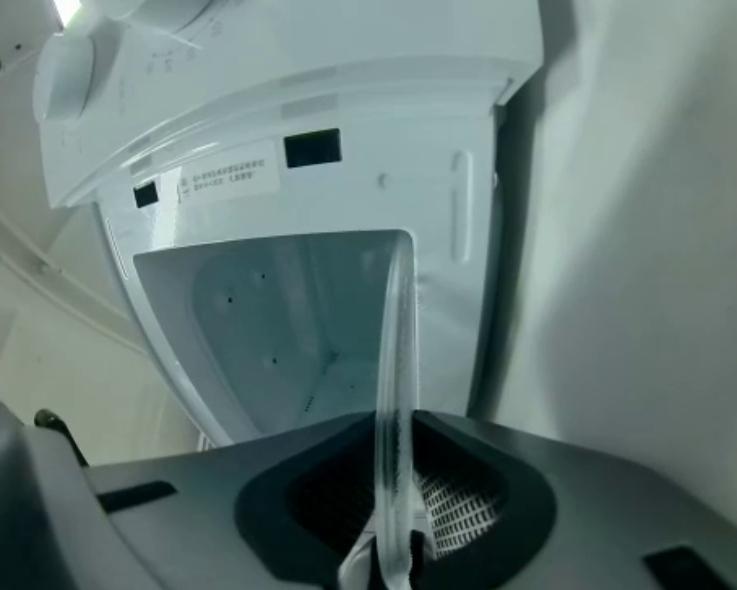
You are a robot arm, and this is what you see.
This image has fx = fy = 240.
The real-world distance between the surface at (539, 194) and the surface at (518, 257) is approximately 3.1 cm.
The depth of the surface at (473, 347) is 10.7 cm.
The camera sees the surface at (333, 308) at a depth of 42.8 cm.
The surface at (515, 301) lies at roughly 10.4 cm from the camera.
